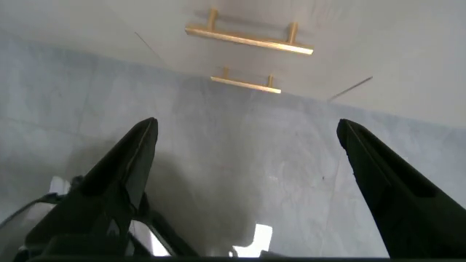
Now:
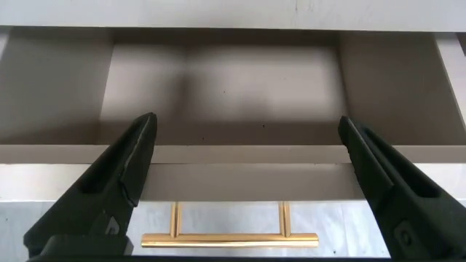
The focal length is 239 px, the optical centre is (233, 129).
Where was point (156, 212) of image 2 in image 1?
[178, 112]
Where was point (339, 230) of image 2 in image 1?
[331, 161]
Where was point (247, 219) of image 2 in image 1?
[254, 134]
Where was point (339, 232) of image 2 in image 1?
[331, 163]
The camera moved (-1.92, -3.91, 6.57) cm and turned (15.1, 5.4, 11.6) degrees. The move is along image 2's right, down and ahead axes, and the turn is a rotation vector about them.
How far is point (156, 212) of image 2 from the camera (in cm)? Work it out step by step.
Match in image 1: (178, 112)
Lens distortion: small
With the camera's turn undone = (178, 112) rotated by (-15.1, -5.4, -11.6) degrees = (156, 190)
Disparity in y = 190 − 212 = -22 px
Pixels from centre = 190 − 129 = 61 px
Depth = (focal length × move down − pixels from centre × move ahead) ÷ disparity = (239 × (-3.91) − 61 × 6.57) ÷ (-22) = (-934.49 − 400.77) ÷ (-22) = -1335.26 ÷ (-22) = 60.7 cm
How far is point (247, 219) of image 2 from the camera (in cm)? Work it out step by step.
Match in image 1: (254, 134)
Lens distortion: small
With the camera's turn undone = (254, 134) rotated by (-15.1, -5.4, -11.6) degrees = (239, 196)
Disparity in y = 196 − 219 = -23 px
Pixels from centre = 196 − 129 = 67 px
Depth = (focal length × move down − pixels from centre × move ahead) ÷ disparity = (239 × (-3.91) − 67 × 6.57) ÷ (-23) = (-934.49 − 440.19) ÷ (-23) = -1374.68 ÷ (-23) = 59.8 cm
